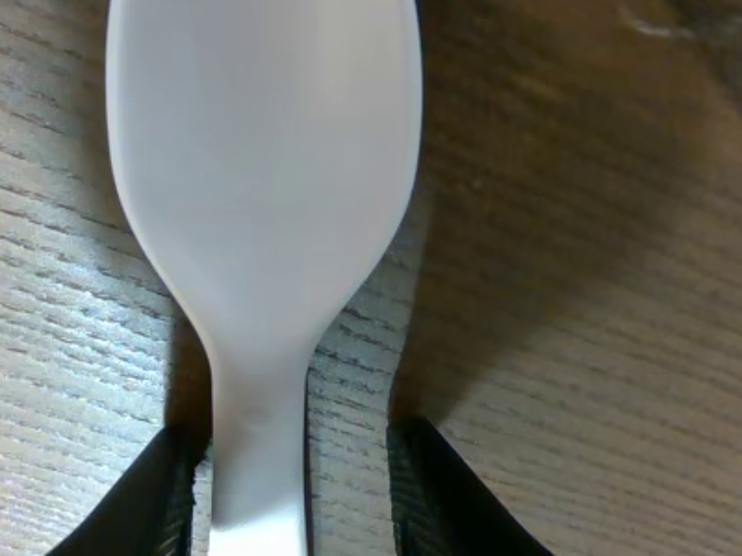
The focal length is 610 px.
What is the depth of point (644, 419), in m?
0.095
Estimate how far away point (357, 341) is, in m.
0.088
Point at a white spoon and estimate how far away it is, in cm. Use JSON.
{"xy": [264, 104], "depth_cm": 6.4}
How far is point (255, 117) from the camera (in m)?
0.064
